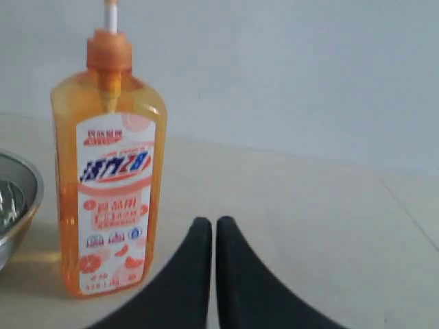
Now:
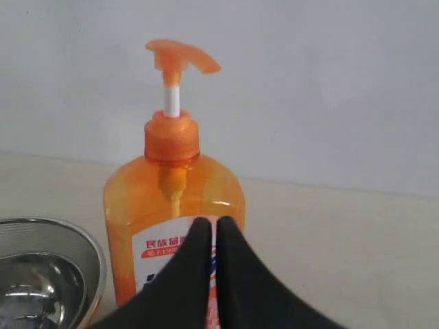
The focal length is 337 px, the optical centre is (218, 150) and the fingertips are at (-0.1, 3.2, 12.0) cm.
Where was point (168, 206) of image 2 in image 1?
[106, 104]
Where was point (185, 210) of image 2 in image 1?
[120, 109]
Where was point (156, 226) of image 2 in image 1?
[96, 119]
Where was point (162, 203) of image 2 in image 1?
[101, 102]
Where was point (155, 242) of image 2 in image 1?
[95, 133]
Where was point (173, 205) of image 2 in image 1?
[110, 104]
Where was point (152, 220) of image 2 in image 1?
[93, 113]
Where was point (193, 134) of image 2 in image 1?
[127, 50]
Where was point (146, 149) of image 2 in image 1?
[88, 59]
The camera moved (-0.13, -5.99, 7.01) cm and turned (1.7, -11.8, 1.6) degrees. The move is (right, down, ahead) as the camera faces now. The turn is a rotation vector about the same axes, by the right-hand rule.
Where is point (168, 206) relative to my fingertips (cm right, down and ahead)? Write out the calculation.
Same point in image 1: (106, 104)
Lens distortion: small
Without the rotation = (106, 104) rotated by (-1.7, 11.8, -1.6) degrees = (178, 118)
Parallax in y = 118 − 206 = -88 px
Pixels from centre = 118 − 150 = -32 px
Depth = (focal length × move down − pixels from centre × move ahead) / parallax = (337 × (-5.99) − (-32) × 7.01) / (-88) = (-2018.63 − (-224.32)) / (-88) = -1794.31 / (-88) = 20.4 cm
Right of the camera = (x − centre x) × depth / focal length = (168 − 218) × 20.4 / 337 = -3.0 cm
Down from the camera = (y − centre y) × depth / focal length = (206 − 150) × 20.4 / 337 = 3.4 cm
Offset = (right, down, depth) − fingertips = (-3.0, 3.4, 20.4) − (-0.1, 3.2, 12.0) = (-2.9, 0.2, 8.4) cm
Between the fingers? no
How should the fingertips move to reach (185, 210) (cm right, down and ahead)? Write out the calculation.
Same point in image 1: (120, 109)
Lens distortion: small
Without the rotation = (120, 109) rotated by (-1.7, 11.8, -1.6) degrees = (191, 122)
Parallax in y = 122 − 210 = -88 px
Pixels from centre = 122 − 150 = -28 px
Depth = (focal length × move down − pixels from centre × move ahead) / parallax = (337 × (-5.99) − (-28) × 7.01) / (-88) = (-2018.63 − (-196.28)) / (-88) = -1822.35 / (-88) = 20.7 cm
Right of the camera = (x − centre x) × depth / focal length = (185 − 218) × 20.7 / 337 = -2.0 cm
Down from the camera = (y − centre y) × depth / focal length = (210 − 150) × 20.7 / 337 = 3.7 cm
Offset = (right, down, depth) − fingertips = (-2.0, 3.7, 20.7) − (-0.1, 3.2, 12.0) = (-1.9, 0.5, 8.7) cm
Between the fingers? no
